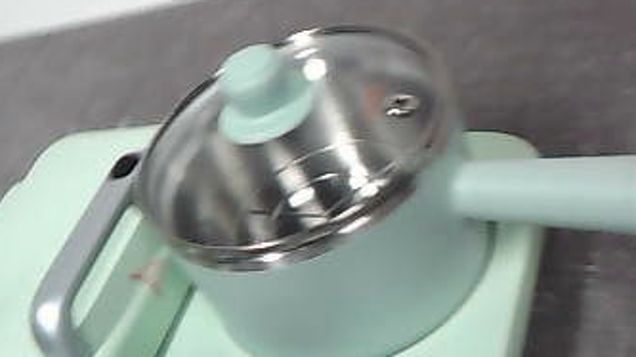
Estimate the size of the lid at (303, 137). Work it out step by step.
Physical size ≈ 14.9 cm
Endpoints: (157, 225), (436, 58)
Size in pixels = sqrt((436 - 157)^2 + (225 - 58)^2) = 325 px
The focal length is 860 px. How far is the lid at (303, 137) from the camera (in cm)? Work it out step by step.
Depth = focal length * physical size / size in pixels = 860 * 14.9 / 325 = 39.4 cm
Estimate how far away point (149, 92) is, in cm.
80.2
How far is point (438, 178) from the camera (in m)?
0.37
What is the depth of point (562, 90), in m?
0.56
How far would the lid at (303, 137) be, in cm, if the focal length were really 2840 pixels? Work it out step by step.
Depth = focal length * physical size / size in pixels = 2840 * 14.9 / 325 = 130.2 cm
